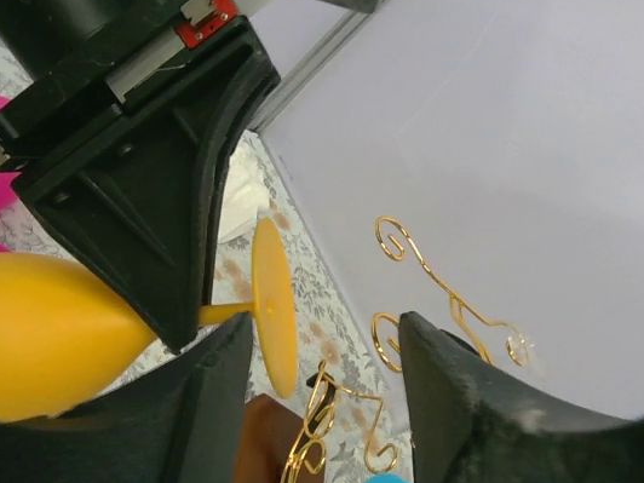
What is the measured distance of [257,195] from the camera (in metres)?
0.752

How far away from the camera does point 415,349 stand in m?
0.124

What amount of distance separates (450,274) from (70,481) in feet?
2.523

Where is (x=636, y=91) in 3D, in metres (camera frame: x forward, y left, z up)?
(0.643, -0.429, 0.205)

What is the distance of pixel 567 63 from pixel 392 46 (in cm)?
29.8

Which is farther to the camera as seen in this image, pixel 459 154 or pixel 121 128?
pixel 459 154

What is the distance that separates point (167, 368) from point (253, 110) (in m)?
0.133

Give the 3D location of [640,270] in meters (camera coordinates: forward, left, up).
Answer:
(0.630, -0.433, -0.039)

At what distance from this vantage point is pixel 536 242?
70.8cm

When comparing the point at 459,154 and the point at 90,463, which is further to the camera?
the point at 459,154

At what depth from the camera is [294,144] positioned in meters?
0.980

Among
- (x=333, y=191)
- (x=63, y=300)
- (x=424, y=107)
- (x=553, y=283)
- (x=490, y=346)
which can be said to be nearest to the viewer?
(x=63, y=300)

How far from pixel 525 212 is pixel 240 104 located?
64.3cm

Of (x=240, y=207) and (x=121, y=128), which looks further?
(x=240, y=207)

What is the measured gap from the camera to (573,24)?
0.691 meters

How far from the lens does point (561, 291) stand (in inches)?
27.01

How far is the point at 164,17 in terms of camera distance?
0.150 m

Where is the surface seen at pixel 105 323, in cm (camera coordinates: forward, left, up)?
(18.7, 8.6, -3.3)

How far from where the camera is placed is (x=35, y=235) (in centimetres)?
48.6

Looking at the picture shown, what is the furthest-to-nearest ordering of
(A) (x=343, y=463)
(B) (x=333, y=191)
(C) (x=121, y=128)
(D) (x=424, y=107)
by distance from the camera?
(B) (x=333, y=191) → (D) (x=424, y=107) → (A) (x=343, y=463) → (C) (x=121, y=128)

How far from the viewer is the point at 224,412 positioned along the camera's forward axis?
114mm

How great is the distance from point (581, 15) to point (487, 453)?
31.27 inches

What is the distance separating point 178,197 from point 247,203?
547 millimetres
